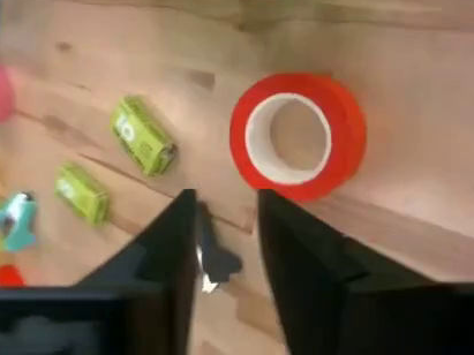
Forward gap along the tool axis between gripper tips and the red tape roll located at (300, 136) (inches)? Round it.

Approx. 4 inches.

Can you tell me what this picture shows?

A blurry view of dark gripper fingers over a wooden surface with a roll of red tape, two small green items, a dark slender object and some colorful things at the left edge.

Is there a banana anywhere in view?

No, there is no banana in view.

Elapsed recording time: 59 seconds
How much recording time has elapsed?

59 seconds

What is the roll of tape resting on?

The roll of tape is resting on a wooden surface.

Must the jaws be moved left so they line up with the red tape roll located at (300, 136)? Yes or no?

No.

